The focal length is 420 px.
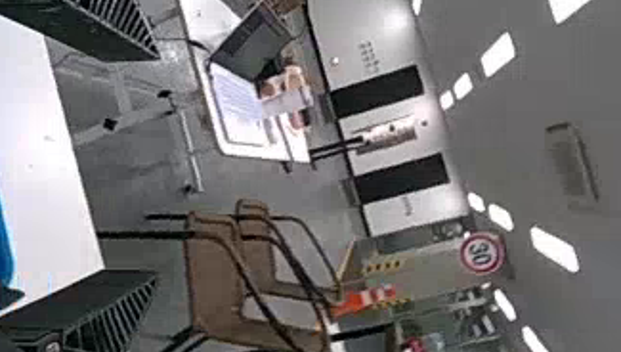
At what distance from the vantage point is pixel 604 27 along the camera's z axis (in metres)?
2.806

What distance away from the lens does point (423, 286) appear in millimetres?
7963

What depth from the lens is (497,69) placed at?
5183 mm

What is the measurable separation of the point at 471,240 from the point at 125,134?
3.891 m

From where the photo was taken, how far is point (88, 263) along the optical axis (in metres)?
0.481

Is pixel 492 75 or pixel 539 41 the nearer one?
pixel 539 41

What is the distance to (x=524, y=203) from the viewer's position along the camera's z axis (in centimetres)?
574.9

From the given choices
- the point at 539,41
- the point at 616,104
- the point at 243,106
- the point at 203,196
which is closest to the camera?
the point at 243,106

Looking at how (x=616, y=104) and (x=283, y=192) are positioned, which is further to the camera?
(x=283, y=192)

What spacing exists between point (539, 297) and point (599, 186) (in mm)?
3421

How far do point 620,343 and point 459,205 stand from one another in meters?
5.840

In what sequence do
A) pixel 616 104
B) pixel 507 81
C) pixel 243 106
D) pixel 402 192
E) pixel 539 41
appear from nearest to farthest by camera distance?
pixel 243 106 < pixel 616 104 < pixel 539 41 < pixel 507 81 < pixel 402 192

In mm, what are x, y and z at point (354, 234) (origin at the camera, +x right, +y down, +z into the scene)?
(941, 1250, 8997)

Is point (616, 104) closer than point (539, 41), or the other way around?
point (616, 104)

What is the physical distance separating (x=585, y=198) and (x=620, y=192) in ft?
1.576

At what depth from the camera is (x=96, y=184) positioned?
1.631 m

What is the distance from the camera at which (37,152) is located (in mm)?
448

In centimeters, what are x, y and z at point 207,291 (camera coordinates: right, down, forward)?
(-35.3, 39.4, 142.4)

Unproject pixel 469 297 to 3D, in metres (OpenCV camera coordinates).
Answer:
(3.706, 2.839, 9.804)

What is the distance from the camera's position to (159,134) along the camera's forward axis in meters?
2.206

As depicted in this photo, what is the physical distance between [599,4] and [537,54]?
1.218 meters

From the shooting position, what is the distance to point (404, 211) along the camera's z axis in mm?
10044

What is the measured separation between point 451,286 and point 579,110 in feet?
16.716
